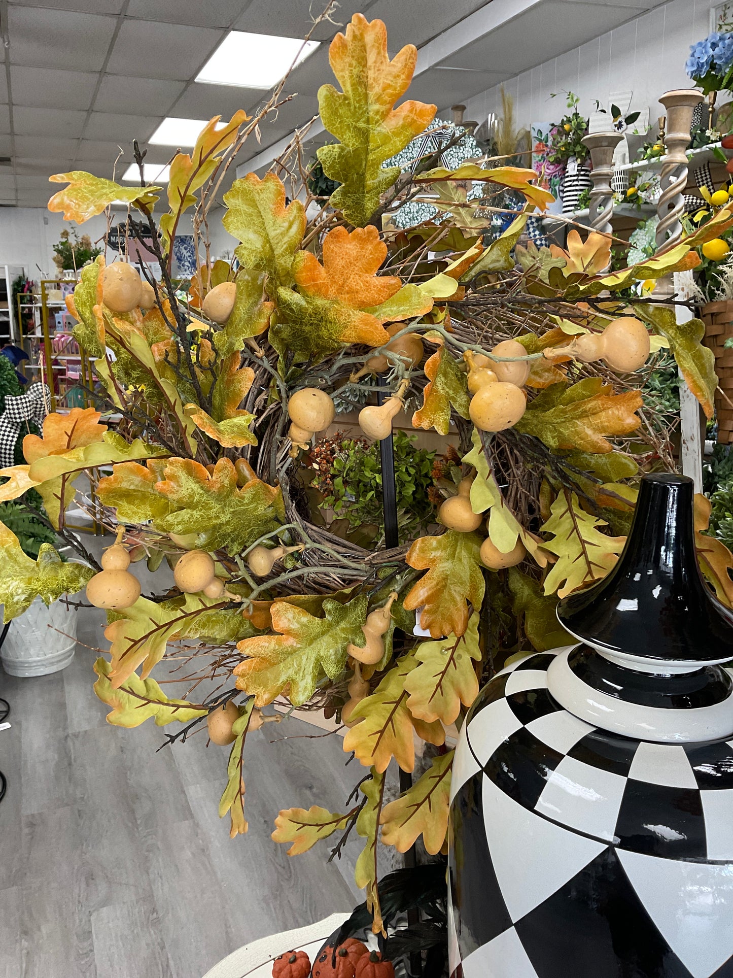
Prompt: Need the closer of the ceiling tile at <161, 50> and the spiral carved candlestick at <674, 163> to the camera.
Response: the spiral carved candlestick

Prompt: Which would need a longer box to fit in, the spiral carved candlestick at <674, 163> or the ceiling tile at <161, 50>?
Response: the ceiling tile

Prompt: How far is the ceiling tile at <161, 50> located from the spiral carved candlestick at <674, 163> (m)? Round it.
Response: 3.3 metres

